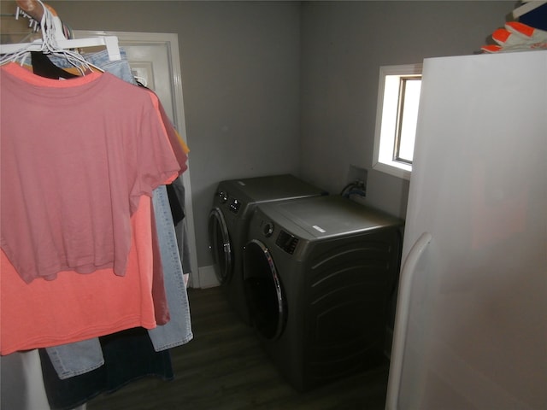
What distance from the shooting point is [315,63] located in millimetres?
2684

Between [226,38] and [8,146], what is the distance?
2.14 metres

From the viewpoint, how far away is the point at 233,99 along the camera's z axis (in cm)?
279

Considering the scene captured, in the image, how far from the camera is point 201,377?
213cm

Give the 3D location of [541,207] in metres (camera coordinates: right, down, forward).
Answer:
(0.50, 0.00, 0.67)

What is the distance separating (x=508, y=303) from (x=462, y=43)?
50.3 inches

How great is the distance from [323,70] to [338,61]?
0.68ft

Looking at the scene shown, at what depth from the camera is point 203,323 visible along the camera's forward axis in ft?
8.62

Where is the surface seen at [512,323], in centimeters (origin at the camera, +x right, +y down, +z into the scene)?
(50, 25, 74)

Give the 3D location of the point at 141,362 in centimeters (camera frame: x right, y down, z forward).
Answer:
(-48, 58, 131)

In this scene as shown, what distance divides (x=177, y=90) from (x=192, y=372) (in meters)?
1.92

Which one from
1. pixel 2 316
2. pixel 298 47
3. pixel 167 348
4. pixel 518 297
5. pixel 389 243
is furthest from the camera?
pixel 298 47

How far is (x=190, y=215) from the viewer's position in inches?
115

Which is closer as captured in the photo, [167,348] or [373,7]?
[167,348]

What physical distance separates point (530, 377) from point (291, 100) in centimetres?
257

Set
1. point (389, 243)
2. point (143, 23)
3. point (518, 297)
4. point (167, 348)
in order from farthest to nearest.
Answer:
point (143, 23) > point (389, 243) > point (167, 348) > point (518, 297)

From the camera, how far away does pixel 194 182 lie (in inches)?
113

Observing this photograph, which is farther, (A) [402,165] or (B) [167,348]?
(A) [402,165]

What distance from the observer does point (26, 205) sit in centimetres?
86

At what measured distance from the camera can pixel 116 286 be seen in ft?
3.36

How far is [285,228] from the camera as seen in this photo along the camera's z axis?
5.92ft

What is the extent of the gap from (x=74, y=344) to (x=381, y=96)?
1893mm

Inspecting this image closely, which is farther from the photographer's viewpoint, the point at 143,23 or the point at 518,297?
the point at 143,23
